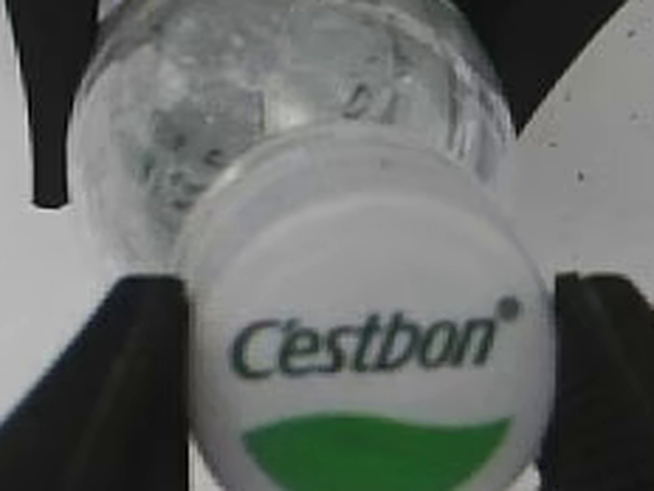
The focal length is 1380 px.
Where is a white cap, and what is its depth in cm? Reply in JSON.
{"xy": [370, 303], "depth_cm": 10.6}
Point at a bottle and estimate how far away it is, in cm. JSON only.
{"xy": [345, 351], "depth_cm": 10.6}
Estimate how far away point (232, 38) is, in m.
0.16
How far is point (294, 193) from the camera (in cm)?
11.1
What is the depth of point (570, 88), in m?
0.29
